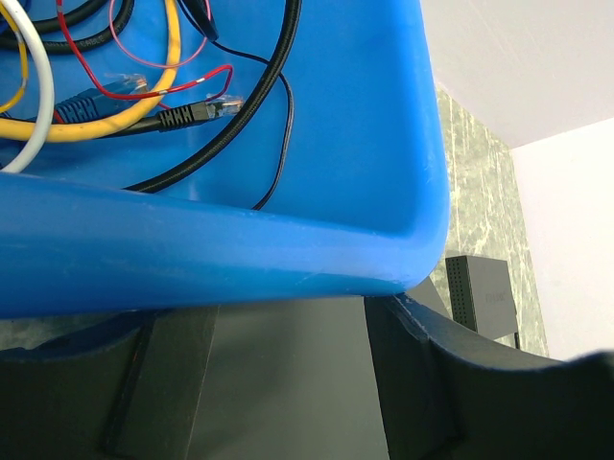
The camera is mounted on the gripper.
Q1. Give me the range from the camera to the surface at column 360, row 326.
(A) 224 mm (B) 123 mm
A1. (A) 224 mm

Q2. Measure the straight-line distance from the surface at column 518, row 39 to the surface at column 306, row 79.
(A) 425 mm (B) 2562 mm (C) 1408 mm (D) 774 mm
A2. (A) 425 mm

Q3. Taking depth into account, what's the distance between the surface at column 558, row 181 and the surface at column 331, row 413?
(A) 787 mm (B) 1508 mm
A3. (A) 787 mm

Q4. Distance from camera to the surface at column 274, row 332: does it exceed 300 mm?
(A) Yes (B) No
A4. (B) No

Q5. Find out if the surface at column 518, row 39 is farther than 800 mm from the camera
(A) Yes (B) No
A5. (B) No

Q6. Along the viewing direction, how far away is the surface at column 331, row 413?
(A) 193 mm (B) 388 mm (C) 96 mm (D) 48 mm
A6. (A) 193 mm

Q7. which is nearer, the surface at column 558, row 181 or the surface at column 321, row 49
(A) the surface at column 321, row 49 (B) the surface at column 558, row 181
A7. (A) the surface at column 321, row 49

Q8. What depth does the camera see the surface at column 306, row 79 at?
(A) 166 mm (B) 53 mm (C) 94 mm
A8. (A) 166 mm

